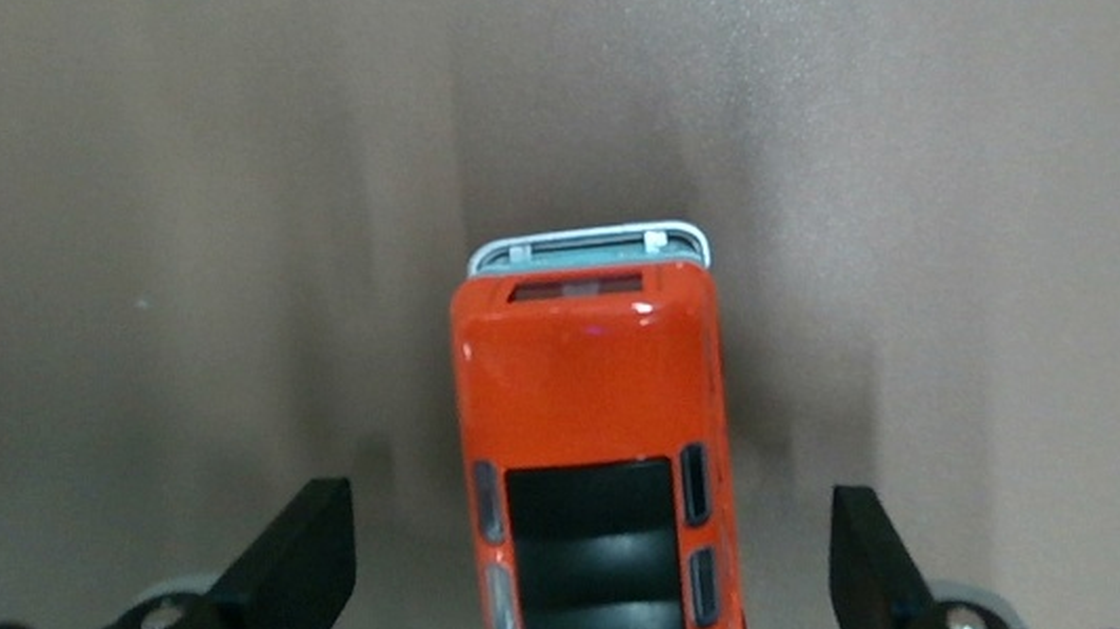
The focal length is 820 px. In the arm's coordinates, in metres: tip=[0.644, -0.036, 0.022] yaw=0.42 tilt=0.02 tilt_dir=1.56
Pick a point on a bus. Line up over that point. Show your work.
Bus: at (601, 491)
Spot straight below the gripper: (599, 505)
Offset right in the picture: about 0.001 m
Offset up in the picture: about 0.015 m
Picture right, in the arm's axes = (cos(yaw), sin(yaw)) = (cos(0.42), sin(0.42)) = (0.913, 0.408)
Picture up, in the arm's axes = (-sin(yaw), cos(yaw)) = (-0.408, 0.913)
Move = offset right * picture right + offset up * picture up = 0.001 * (0.913, 0.408) + 0.015 * (-0.408, 0.913) = (-0.005, 0.014) m
New position = tip + move = (0.644, -0.036) + (-0.005, 0.014) = (0.639, -0.022) m
Length of the move = sqrt((-0.005)^2 + 0.014^2) = 0.015 m
Lined up before the move (within 0.02 m)? 0.015 < 0.02, so yes
